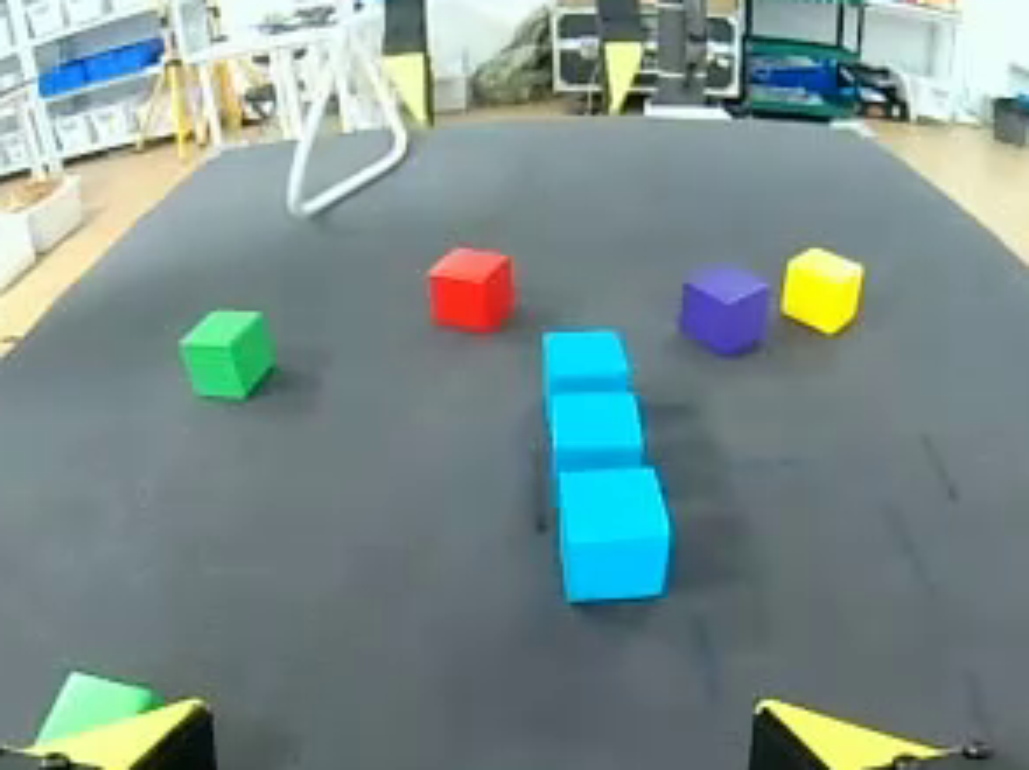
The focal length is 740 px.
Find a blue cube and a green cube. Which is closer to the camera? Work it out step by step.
Blue cube: at (614, 530), depth ≈ 21.1 cm
Green cube: at (225, 355), depth ≈ 31.2 cm
Comparison: 21.1 < 31.2
Answer: blue cube
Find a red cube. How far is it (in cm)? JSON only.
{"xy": [474, 295], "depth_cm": 34.9}
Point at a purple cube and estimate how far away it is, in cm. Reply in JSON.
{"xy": [722, 302], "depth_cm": 31.8}
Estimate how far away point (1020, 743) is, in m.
0.17
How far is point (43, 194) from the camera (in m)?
2.76
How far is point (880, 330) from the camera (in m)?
0.35
